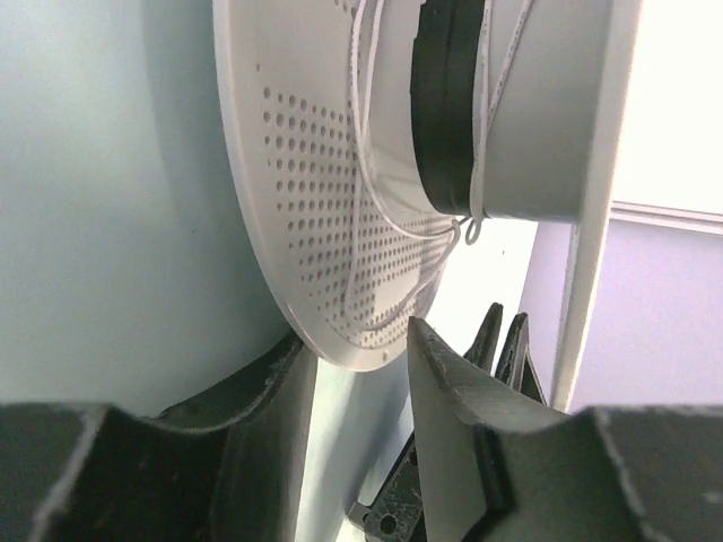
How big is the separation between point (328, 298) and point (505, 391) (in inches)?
2.34

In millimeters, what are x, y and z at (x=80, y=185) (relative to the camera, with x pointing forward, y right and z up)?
(68, -44, 14)

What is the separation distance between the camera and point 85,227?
2.75 inches

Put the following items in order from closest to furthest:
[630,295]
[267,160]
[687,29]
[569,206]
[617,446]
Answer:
1. [617,446]
2. [267,160]
3. [569,206]
4. [687,29]
5. [630,295]

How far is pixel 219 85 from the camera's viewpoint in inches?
3.25

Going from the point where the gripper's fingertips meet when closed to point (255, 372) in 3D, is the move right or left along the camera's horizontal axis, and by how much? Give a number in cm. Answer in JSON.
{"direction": "left", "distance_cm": 2.2}

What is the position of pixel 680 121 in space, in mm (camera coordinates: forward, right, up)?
(625, 451, 219)

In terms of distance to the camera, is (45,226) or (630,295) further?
(630,295)

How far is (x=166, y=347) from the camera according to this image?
90mm

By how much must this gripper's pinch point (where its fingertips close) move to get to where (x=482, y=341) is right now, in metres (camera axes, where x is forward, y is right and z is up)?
(0.075, 0.062, -0.016)

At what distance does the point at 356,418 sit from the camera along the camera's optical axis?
0.652ft

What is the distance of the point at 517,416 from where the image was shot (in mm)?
69

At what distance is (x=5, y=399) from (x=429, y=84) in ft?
0.382

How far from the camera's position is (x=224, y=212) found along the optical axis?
97mm

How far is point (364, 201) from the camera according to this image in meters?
0.138

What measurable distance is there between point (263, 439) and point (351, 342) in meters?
0.073

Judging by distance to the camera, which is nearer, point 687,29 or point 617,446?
point 617,446

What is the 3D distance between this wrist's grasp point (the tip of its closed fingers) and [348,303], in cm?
1.3

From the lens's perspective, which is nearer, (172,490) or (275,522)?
(172,490)

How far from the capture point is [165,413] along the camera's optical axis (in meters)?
0.073

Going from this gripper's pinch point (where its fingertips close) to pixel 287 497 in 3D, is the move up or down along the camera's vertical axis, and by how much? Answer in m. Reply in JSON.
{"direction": "down", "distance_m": 0.031}

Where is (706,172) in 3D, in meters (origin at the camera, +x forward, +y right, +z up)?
(0.630, 0.492, 0.147)

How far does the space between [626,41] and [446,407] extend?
2.86 inches

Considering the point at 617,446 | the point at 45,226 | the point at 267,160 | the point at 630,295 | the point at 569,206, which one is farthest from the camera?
the point at 630,295

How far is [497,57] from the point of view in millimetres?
112

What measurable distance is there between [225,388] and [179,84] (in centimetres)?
5.8

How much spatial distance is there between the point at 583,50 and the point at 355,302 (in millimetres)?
92
